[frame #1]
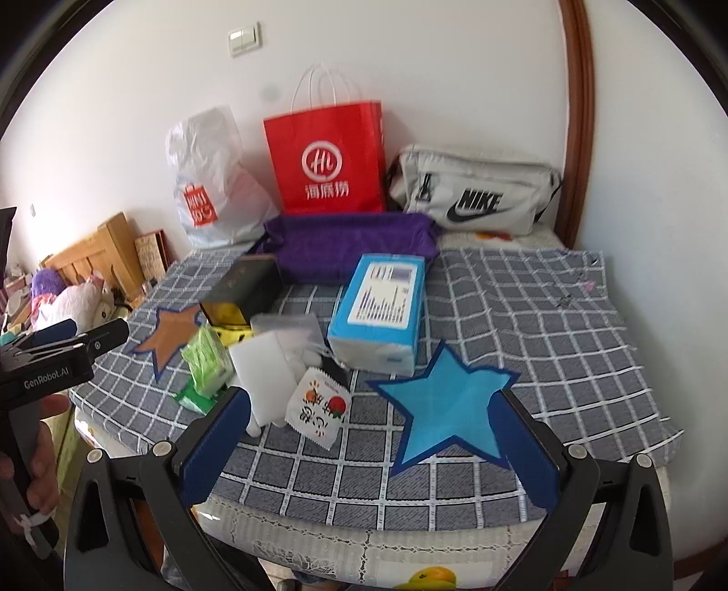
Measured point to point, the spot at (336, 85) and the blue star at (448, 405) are 66.9 centimetres apart.
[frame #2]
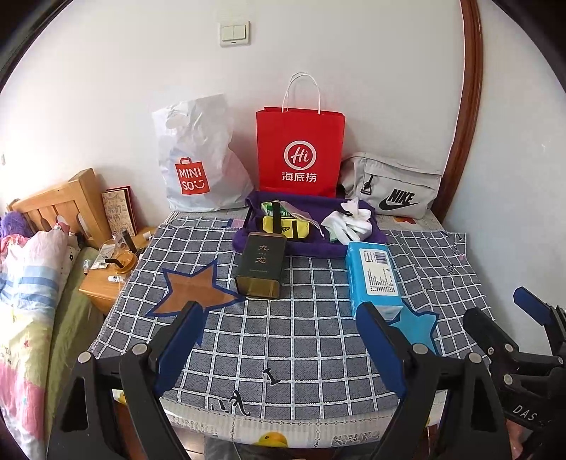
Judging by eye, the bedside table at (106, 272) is 60.6 centimetres from the camera.
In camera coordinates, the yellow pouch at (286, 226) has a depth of 51.5 centimetres.
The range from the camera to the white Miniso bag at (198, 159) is 47.4 centimetres.
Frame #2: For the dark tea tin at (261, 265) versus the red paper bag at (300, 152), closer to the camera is the dark tea tin.
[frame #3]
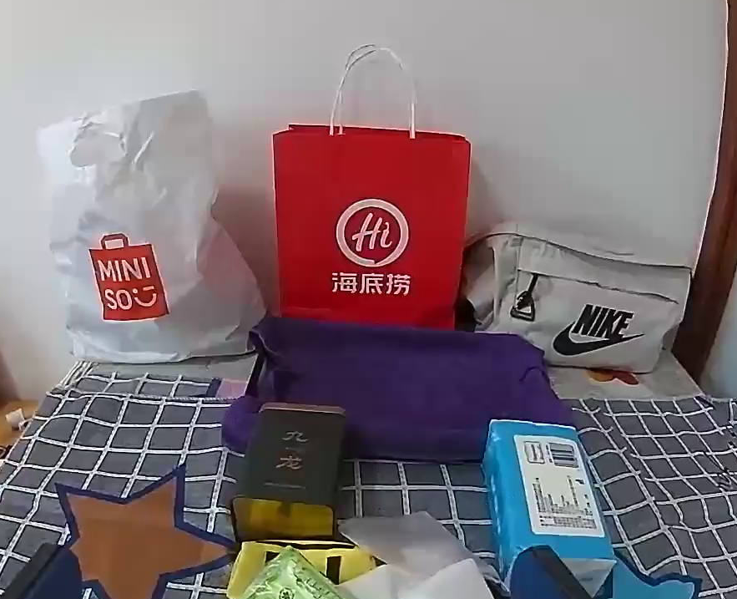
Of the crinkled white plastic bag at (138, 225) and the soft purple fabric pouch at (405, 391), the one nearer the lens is the crinkled white plastic bag.
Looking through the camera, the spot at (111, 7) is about 57.0 centimetres away.
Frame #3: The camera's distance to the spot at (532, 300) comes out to 65.5 centimetres.
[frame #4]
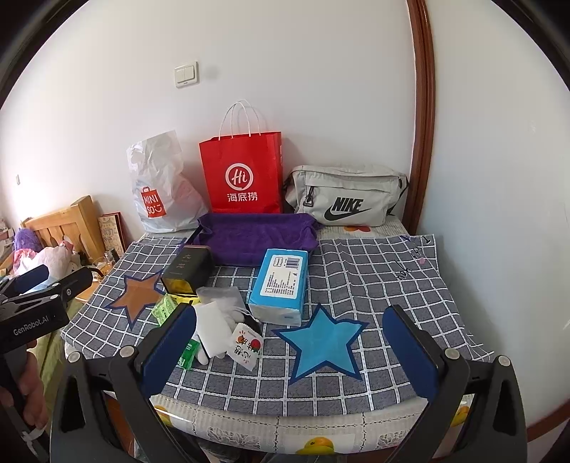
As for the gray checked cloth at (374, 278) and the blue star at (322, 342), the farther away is the gray checked cloth.
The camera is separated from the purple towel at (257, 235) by 62.7 centimetres.
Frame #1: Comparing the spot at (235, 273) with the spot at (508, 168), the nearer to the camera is the spot at (235, 273).
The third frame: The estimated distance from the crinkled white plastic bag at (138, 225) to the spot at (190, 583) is 36.0 centimetres.
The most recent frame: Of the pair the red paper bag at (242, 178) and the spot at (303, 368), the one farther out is the red paper bag at (242, 178).
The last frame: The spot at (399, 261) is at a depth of 51.7 centimetres.
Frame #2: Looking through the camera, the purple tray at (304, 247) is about 46.8 centimetres away.
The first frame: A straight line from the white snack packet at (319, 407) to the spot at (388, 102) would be 62.9 centimetres long.
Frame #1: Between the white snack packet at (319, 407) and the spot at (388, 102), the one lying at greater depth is the spot at (388, 102).
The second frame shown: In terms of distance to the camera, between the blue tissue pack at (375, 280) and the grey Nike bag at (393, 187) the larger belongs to the grey Nike bag.
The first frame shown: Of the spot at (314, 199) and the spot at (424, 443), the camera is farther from the spot at (314, 199).
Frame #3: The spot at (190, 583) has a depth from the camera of 32.7 centimetres.
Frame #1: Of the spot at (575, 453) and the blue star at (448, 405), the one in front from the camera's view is the spot at (575, 453).
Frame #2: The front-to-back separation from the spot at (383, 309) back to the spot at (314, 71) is 17.6 centimetres.
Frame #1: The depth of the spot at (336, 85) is 48.6 centimetres.
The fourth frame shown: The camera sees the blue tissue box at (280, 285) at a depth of 39.0 centimetres.
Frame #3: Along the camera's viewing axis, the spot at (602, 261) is 65.1 centimetres out.
